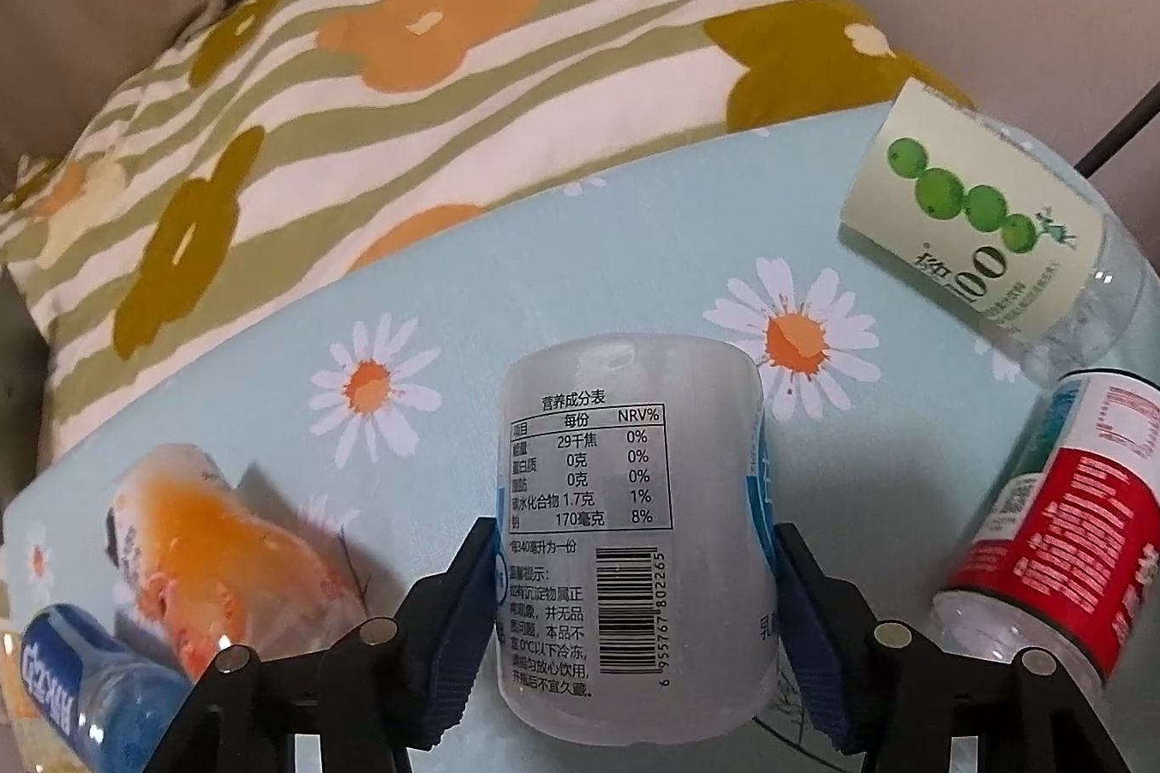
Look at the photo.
Prompt: Using a depth slice that isolates whichever of the green-dotted cup at x=985, y=241 and the frosted white cup at x=634, y=532 is nearer, would the slice exclude the frosted white cup at x=634, y=532?
Response: no

Prompt: Panning a tight window horizontally from the orange cup at x=214, y=549 toward the frosted white cup at x=634, y=532: is that a pan to the right or left?
Response: right

Prompt: Which arrow key, left or right, moves a cursor on this image from the orange cup at x=214, y=549 toward the frosted white cup at x=634, y=532?
Response: right

Prompt: Which side of the image centre has room free of the green-dotted cup at x=985, y=241, left or right?
Response: left

Prompt: In a y-up frame laid over the photo, is the y component of the offset vector from the green-dotted cup at x=985, y=241 toward the frosted white cup at x=634, y=532 positive or negative?
Response: negative

Prompt: If this photo were cropped to just its right half, would most of the red-labelled cup at x=1079, y=532 survive the crop?
Response: yes

